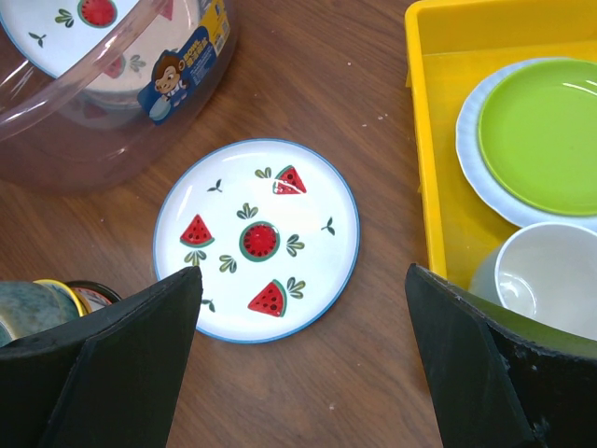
Query: To move the white cup away from the middle of the image, do I slide it left or right?
Result: right
Query: Which edge of the white cup, left or right as the camera sees it, should a person grab to hold it at the end nearest the gripper?
Result: left
